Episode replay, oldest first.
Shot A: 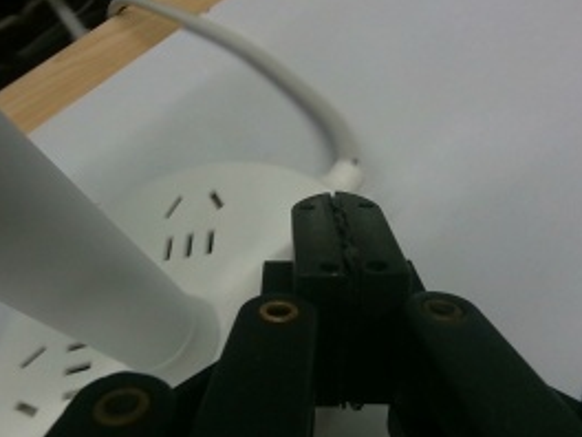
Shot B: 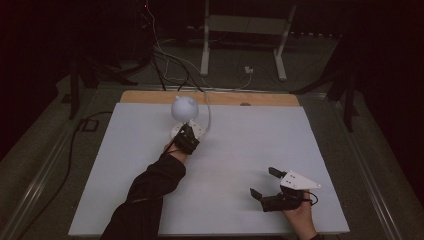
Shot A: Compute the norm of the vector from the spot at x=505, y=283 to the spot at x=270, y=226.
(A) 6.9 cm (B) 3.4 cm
A
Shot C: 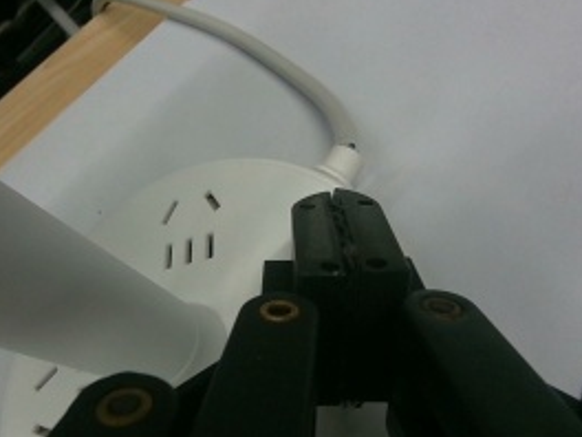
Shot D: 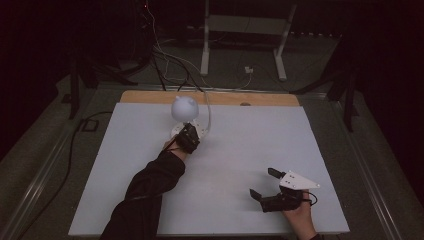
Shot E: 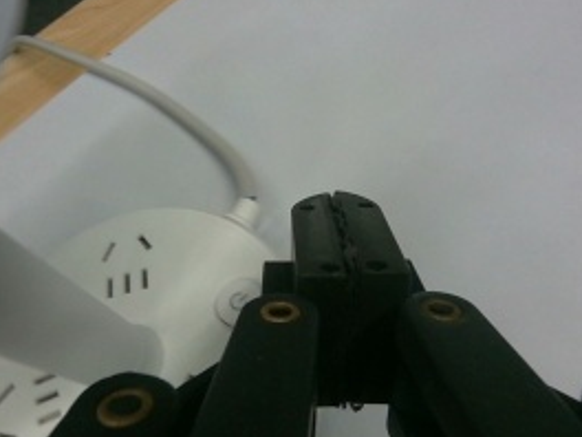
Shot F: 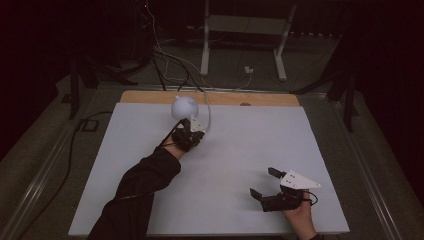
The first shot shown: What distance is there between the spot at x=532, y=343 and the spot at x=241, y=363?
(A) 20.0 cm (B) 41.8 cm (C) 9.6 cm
C
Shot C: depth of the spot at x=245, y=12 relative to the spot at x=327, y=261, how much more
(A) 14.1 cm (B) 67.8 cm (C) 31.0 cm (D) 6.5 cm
A
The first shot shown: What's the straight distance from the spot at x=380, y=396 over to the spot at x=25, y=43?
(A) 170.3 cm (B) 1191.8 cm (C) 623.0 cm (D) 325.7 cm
A
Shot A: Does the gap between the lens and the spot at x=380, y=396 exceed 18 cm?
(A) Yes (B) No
B
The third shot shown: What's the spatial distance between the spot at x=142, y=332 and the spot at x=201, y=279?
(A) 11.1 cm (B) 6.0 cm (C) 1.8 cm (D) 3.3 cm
D
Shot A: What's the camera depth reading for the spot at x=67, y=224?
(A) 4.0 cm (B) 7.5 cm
B
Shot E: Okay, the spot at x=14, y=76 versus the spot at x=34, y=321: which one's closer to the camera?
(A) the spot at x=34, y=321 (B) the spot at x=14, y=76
A
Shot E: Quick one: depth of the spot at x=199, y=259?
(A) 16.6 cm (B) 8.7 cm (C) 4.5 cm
A
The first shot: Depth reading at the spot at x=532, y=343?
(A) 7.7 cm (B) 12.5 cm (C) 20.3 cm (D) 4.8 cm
B
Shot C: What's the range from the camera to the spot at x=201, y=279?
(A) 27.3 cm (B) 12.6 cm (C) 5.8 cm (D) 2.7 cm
B
